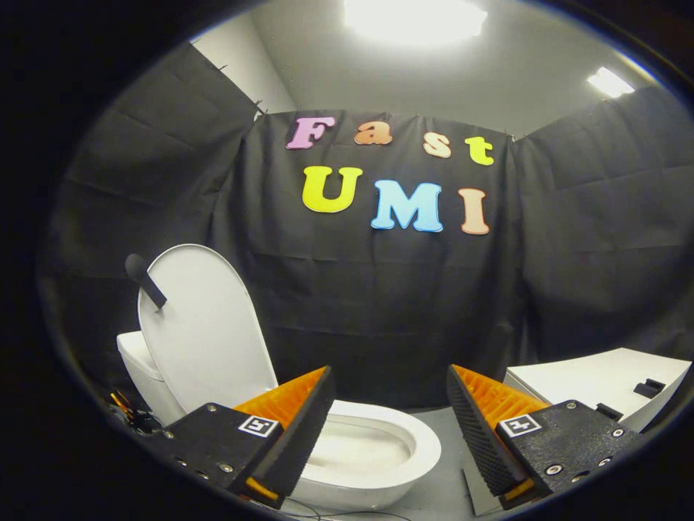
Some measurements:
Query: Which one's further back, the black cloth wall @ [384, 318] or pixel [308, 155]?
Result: The farther one is pixel [308, 155].
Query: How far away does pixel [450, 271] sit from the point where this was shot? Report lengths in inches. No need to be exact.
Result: Somewhere near 44 inches.
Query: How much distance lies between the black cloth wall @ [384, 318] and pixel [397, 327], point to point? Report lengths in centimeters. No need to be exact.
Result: About 8 centimeters apart.
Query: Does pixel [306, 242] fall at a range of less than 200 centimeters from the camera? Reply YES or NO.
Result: YES
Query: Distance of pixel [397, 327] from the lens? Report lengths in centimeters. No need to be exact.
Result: Depth: 108 centimeters.
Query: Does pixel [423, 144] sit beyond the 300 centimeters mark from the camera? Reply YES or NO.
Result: NO
